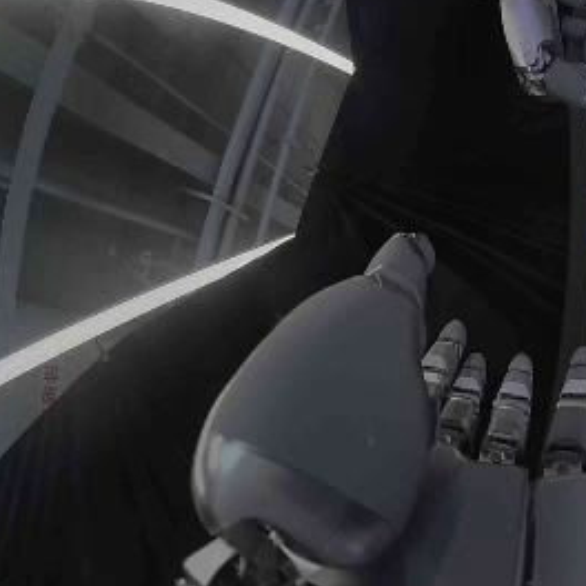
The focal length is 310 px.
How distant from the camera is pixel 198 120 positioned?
242.9 cm

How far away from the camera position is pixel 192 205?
264.1 centimetres

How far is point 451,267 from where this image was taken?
0.958m

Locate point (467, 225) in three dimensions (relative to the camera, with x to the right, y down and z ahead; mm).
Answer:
(643, -199, 988)

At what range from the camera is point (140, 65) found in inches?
76.61

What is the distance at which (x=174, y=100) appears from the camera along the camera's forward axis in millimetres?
2228

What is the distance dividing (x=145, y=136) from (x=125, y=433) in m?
1.830

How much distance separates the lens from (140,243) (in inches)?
97.86

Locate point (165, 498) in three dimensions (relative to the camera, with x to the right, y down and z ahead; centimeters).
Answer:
(-28.2, 34.2, 58.1)

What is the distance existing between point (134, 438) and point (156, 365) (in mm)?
245

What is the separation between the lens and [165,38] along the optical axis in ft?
6.615

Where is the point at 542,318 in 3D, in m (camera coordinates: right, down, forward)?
(0.735, 0.080, 0.700)

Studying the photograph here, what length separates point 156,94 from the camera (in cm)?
210.5

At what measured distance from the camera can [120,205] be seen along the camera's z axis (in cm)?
218.7
